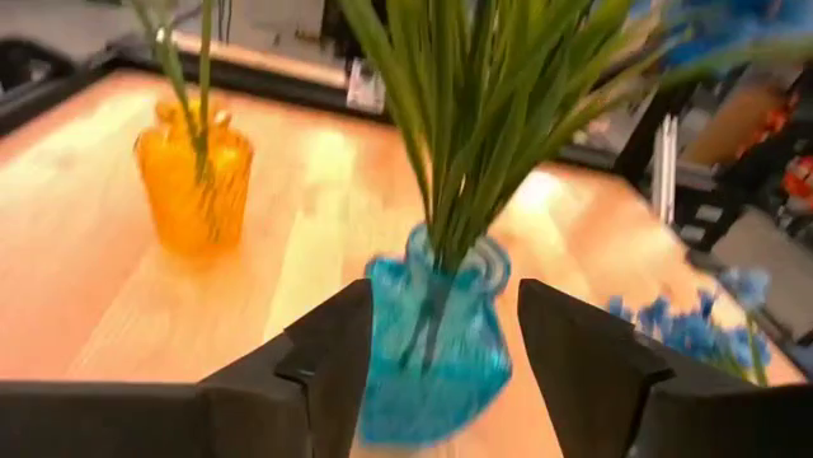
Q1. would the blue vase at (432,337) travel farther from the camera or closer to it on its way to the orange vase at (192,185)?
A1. farther

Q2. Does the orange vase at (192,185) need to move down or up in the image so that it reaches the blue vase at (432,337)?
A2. down

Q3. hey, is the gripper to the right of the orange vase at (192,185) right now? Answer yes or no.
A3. yes

